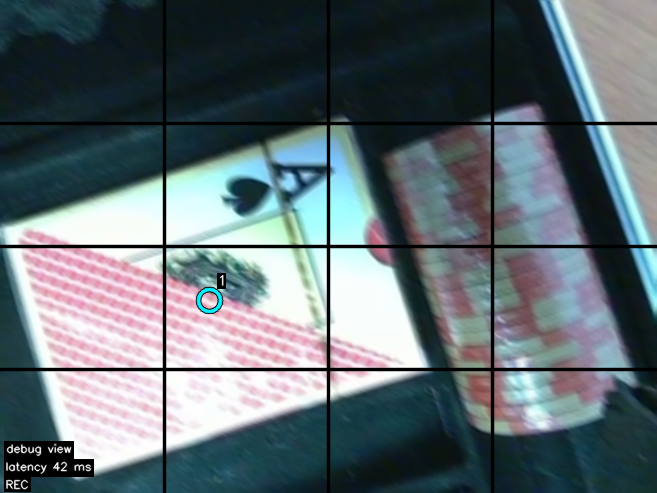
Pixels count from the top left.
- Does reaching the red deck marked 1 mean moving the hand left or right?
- Left.
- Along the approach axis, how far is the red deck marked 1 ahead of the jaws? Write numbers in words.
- Seven centimetres.
